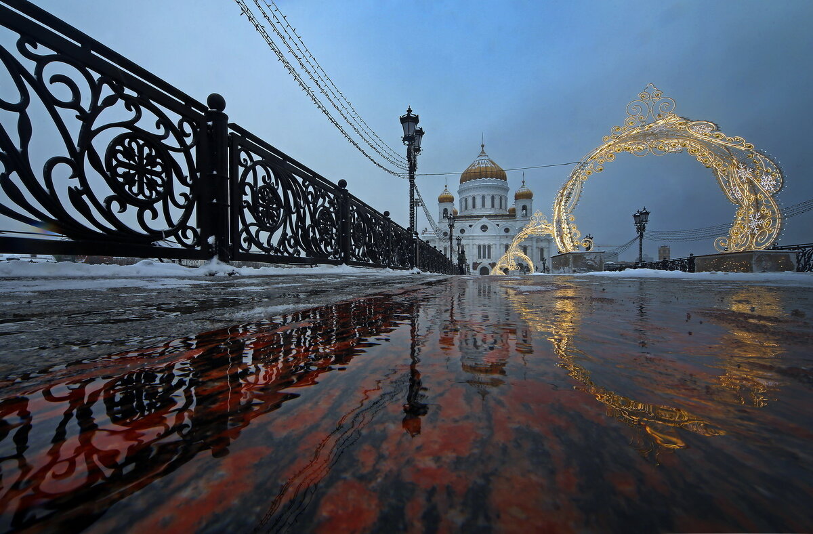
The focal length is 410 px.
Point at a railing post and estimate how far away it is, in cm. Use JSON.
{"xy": [215, 182], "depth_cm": 354.5}
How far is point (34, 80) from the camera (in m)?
2.474
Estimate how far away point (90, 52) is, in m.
2.733
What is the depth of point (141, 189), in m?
2.991
